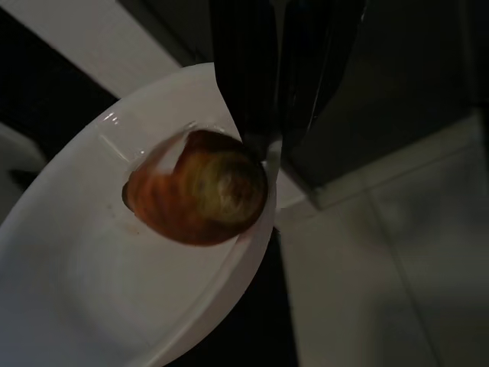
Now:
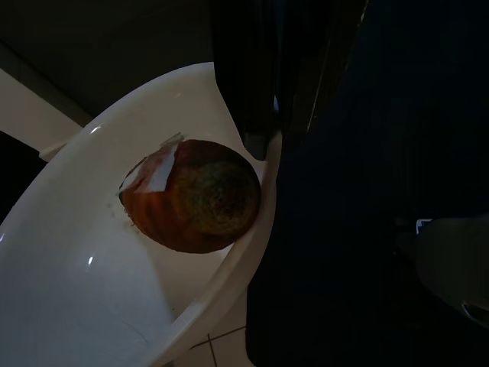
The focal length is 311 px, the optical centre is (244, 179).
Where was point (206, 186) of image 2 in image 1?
moved
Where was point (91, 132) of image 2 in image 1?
moved
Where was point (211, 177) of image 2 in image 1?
moved
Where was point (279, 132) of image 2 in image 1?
on the gripper
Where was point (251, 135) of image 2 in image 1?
on the gripper
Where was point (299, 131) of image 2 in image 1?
on the gripper
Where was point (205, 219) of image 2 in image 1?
moved
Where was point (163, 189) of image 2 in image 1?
moved
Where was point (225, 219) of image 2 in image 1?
moved
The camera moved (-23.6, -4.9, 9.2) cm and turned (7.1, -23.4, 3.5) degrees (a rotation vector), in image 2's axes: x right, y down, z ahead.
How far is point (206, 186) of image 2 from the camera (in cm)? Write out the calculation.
Same point in image 1: it moved, so can't triangulate
Depth by eye: about 9.8 cm
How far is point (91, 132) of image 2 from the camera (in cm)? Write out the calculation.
Same point in image 1: it moved, so can't triangulate
Depth by eye: about 18.8 cm
